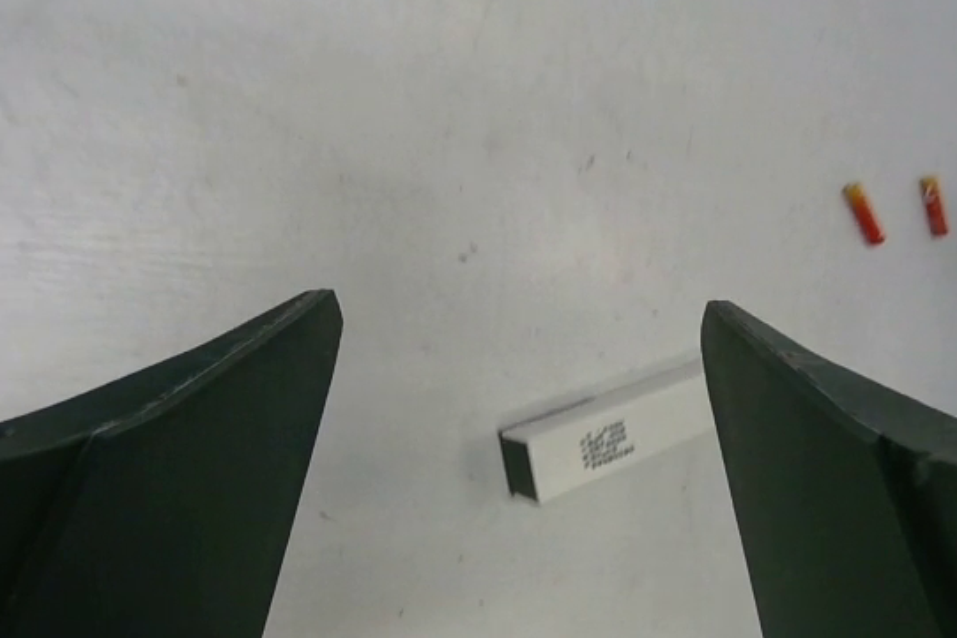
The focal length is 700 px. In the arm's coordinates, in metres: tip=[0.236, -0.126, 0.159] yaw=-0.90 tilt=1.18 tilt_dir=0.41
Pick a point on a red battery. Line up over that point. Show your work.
Red battery: at (857, 198)
Going straight down, the gripper lands at: (334, 340)
Error right in the image ~ 0.316 m
Error up in the image ~ 0.101 m
Image right, in the arm's axes = (cos(yaw), sin(yaw)) = (cos(-0.90), sin(-0.90)) = (0.622, -0.783)
Image up, in the arm's axes = (-sin(yaw), cos(yaw)) = (0.783, 0.622)
Move = error right * image right + error up * image up = 0.316 * (0.622, -0.783) + 0.101 * (0.783, 0.622) = (0.276, -0.185) m
Target = tip + move = (0.236, -0.126) + (0.276, -0.185) = (0.512, -0.311) m
Length of the move = sqrt(0.276**2 + (-0.185)**2) = 0.332 m
Lined up already (within 0.02 m)? 0.332 >= 0.02, so no
